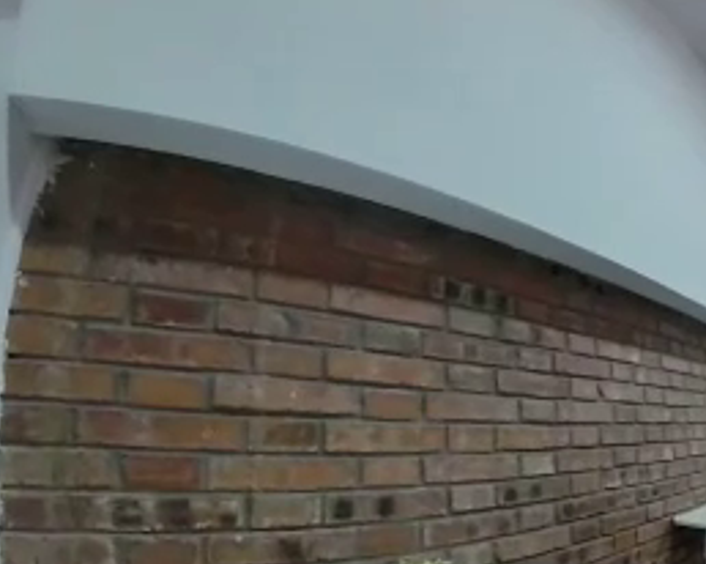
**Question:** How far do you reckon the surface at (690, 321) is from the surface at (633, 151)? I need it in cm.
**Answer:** 72.0 centimeters

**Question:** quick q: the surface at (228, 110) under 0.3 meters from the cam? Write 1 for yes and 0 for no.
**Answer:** 0

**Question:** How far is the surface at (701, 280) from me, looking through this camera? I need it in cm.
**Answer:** 106.8 centimeters

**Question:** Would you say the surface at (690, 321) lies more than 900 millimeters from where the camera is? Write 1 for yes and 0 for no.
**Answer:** 1

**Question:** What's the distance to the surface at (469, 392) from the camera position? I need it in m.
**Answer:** 0.756 meters

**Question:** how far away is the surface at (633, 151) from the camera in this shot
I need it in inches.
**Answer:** 41.3 inches

